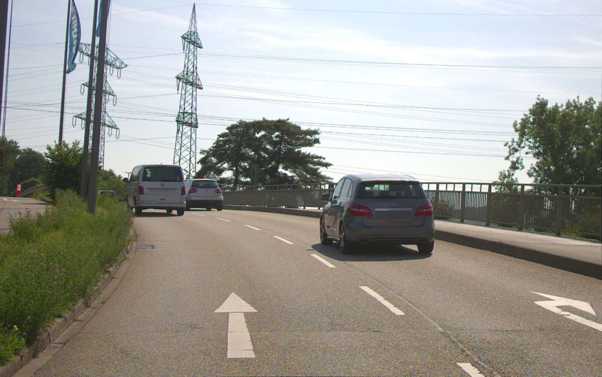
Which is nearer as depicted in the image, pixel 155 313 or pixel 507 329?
pixel 507 329

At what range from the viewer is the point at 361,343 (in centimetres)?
970

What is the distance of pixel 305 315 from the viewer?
11623 millimetres

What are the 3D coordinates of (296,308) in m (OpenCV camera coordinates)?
(-0.03, 1.41, 12.31)

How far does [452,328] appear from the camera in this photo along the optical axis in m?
10.7

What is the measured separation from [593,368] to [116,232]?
39.6ft

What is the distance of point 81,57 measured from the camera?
58.2 m

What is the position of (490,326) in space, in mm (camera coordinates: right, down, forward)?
(1938, 1425, 10874)

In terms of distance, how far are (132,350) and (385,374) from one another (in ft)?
7.96

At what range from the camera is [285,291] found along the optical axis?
556 inches

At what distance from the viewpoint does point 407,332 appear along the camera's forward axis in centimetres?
1050

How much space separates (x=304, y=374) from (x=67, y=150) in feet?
136

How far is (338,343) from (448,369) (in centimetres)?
148

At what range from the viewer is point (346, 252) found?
68.5 feet

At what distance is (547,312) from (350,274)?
16.0 feet

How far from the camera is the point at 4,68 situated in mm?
10961

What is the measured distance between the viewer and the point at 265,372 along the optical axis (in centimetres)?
829

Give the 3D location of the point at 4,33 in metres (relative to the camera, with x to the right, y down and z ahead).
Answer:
(-3.02, -1.53, 10.99)

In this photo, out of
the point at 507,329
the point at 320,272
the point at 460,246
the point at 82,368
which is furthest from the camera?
the point at 460,246

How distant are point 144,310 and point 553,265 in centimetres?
837

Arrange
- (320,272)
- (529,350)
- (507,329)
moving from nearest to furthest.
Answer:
(529,350), (507,329), (320,272)

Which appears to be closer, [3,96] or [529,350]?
[529,350]

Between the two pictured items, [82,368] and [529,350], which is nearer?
[82,368]
